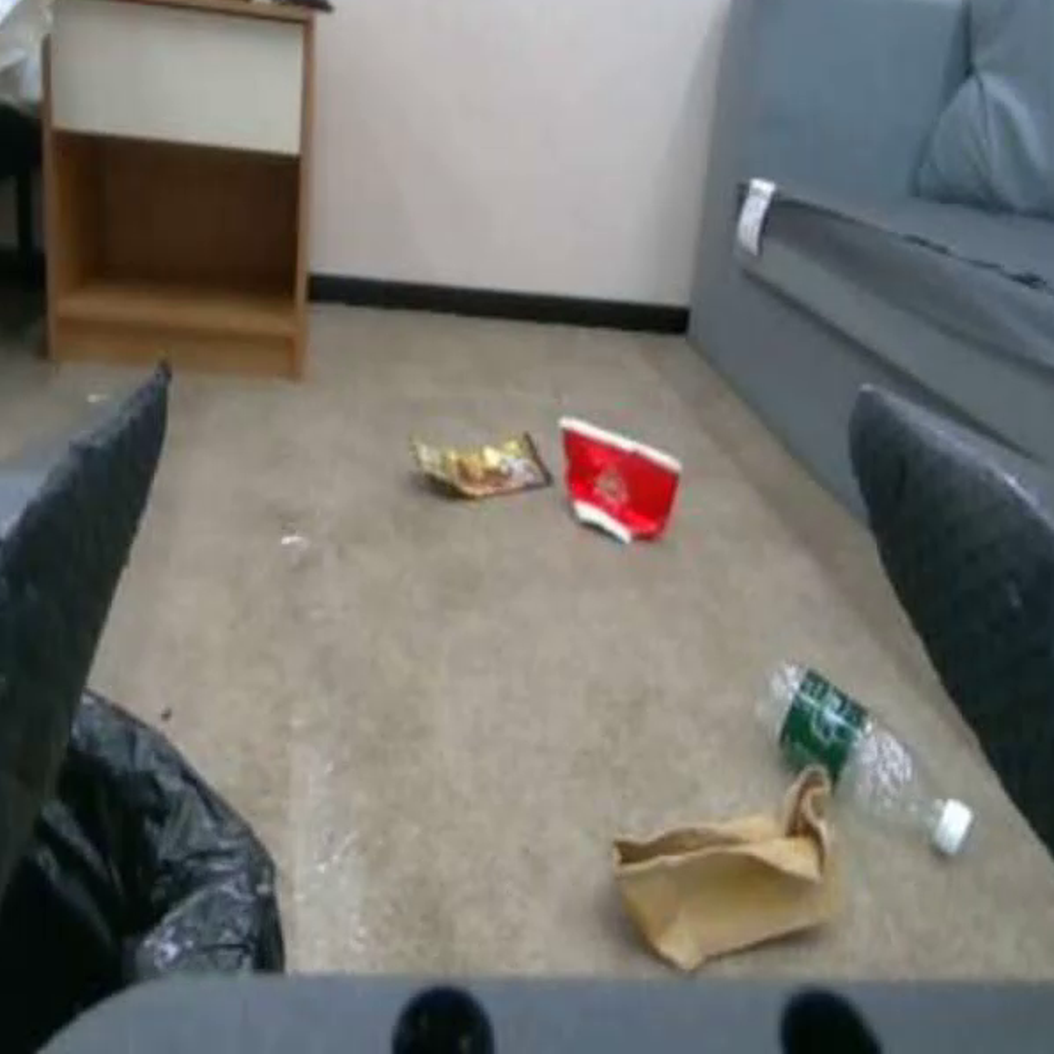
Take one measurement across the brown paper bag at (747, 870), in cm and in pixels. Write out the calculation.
True size ≈ 15.3 cm
Edge pixels: (630, 915), (831, 839)
Size in the image = √((831 − 630)² + (915 − 839)²) = 215 px
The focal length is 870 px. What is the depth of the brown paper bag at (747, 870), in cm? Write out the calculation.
Depth = focal length × true size ÷ size in the image = 870 × 15.3 ÷ 215 = 61.9 cm
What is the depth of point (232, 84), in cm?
129.8
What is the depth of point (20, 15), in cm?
110.6
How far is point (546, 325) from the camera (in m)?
1.841
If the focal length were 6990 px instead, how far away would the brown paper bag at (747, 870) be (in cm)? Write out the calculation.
Depth = focal length × true size ÷ size in the image = 6990 × 15.3 ÷ 215 = 497.4 cm
